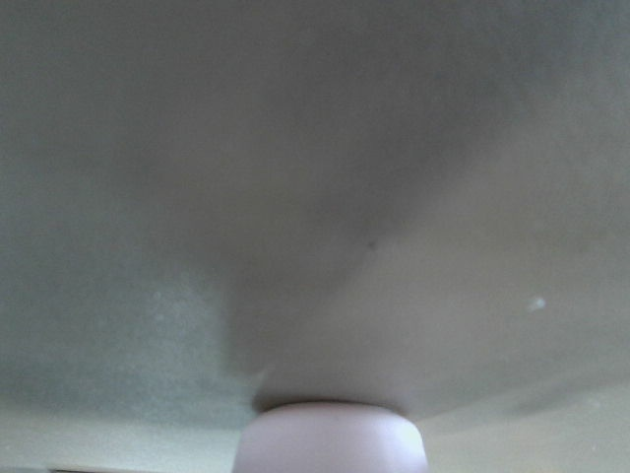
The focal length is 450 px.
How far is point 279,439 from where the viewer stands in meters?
0.122

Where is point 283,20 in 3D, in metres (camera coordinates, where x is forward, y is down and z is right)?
(0.036, -0.017, -0.003)

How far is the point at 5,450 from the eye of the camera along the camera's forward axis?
9.26 inches

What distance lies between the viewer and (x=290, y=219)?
0.058m

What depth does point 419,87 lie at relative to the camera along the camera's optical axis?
41mm

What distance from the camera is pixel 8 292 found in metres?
0.078

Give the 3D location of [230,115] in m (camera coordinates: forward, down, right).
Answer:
(0.044, -0.012, -0.008)

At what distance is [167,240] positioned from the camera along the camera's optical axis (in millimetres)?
63

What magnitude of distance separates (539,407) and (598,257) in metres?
0.085

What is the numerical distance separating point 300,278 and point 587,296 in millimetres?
46

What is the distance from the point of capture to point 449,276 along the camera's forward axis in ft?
0.226

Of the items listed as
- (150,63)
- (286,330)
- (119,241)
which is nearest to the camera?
(150,63)

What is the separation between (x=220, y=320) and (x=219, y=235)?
0.029 meters

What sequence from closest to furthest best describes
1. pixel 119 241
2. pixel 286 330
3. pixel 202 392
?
pixel 119 241, pixel 286 330, pixel 202 392

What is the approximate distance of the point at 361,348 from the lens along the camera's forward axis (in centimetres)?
9.5

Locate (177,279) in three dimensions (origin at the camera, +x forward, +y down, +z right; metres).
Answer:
(0.072, 0.007, -0.022)

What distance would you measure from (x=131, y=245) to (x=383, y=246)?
3.5 cm

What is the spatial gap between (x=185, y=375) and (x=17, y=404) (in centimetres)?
7.4

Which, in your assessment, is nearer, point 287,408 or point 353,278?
point 353,278

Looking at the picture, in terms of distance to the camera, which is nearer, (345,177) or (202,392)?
(345,177)

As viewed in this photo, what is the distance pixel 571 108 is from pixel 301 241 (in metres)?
0.035

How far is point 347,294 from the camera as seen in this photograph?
0.075 m
